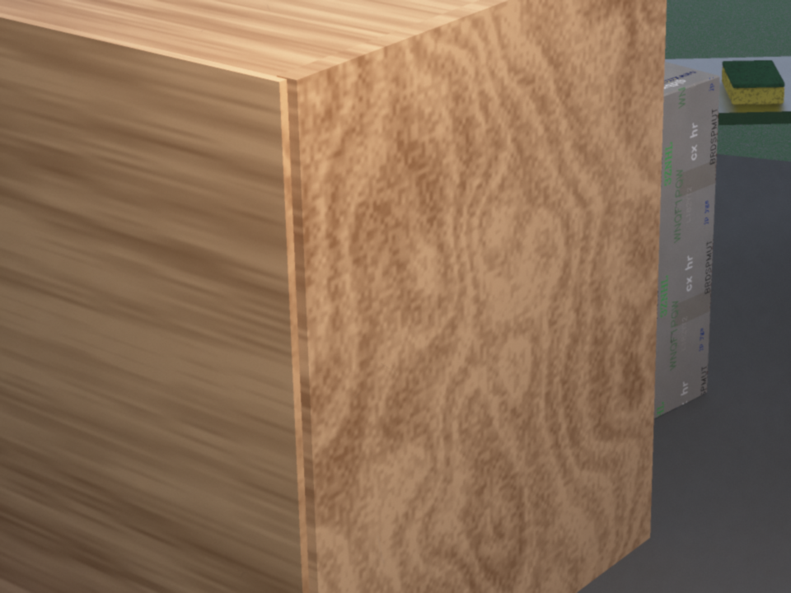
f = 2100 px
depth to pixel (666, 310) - 101.7 cm
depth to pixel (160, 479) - 77.1 cm
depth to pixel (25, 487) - 82.7 cm
